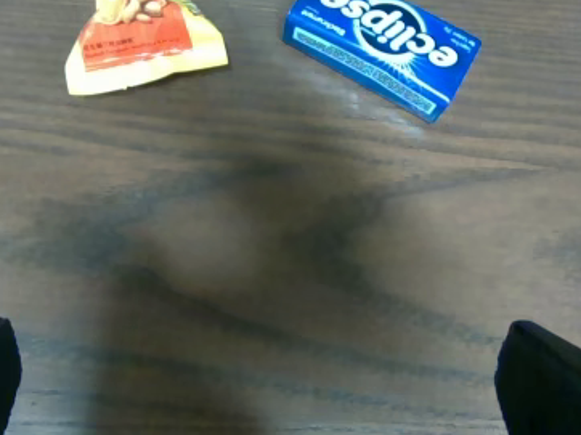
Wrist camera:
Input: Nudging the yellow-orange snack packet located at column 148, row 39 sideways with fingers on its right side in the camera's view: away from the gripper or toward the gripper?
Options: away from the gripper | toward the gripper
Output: away from the gripper
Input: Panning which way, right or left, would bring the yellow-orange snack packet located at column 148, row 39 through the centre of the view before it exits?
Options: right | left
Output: left
